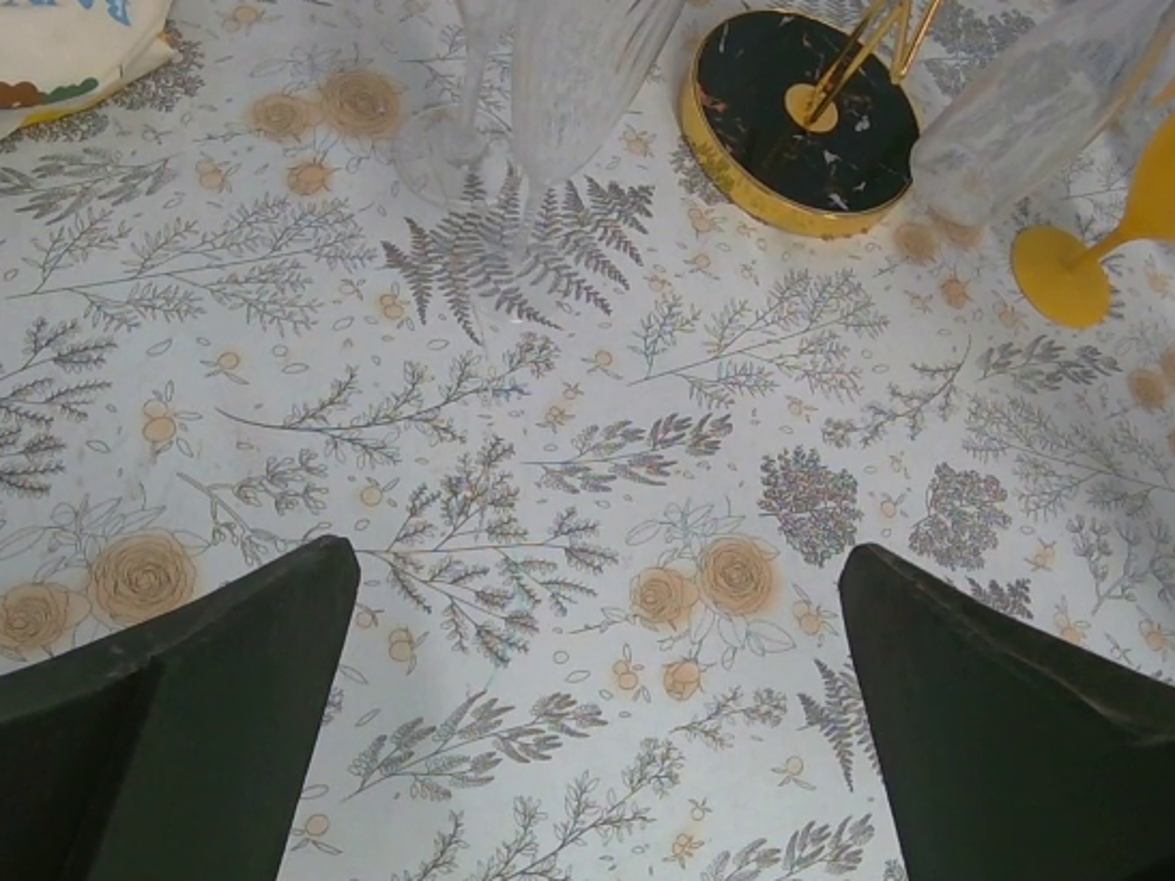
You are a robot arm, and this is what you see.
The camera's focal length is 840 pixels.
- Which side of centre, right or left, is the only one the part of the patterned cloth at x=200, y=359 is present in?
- left
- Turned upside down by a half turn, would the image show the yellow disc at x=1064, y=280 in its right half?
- no
